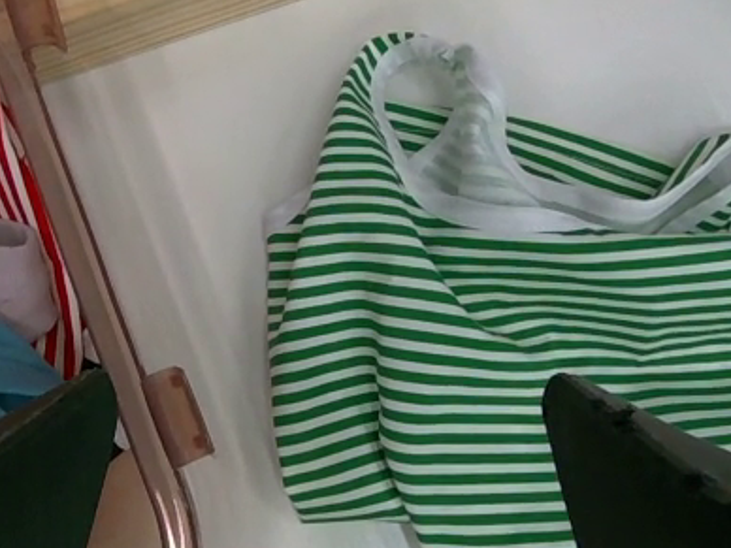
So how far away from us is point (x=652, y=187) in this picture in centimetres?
Estimated at 40.9 centimeters.
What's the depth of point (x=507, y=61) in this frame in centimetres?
42.4 centimeters.
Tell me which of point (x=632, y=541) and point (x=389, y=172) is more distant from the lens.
Farther: point (x=389, y=172)
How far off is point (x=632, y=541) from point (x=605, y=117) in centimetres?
They're about 34.9 centimeters apart.
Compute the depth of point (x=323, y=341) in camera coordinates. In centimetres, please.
Point (x=323, y=341) sits about 35.4 centimeters away.
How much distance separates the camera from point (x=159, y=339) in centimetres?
39.0 centimeters.
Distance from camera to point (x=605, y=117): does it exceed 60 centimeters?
no
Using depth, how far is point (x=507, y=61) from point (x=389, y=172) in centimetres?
Just about 11.6 centimeters.
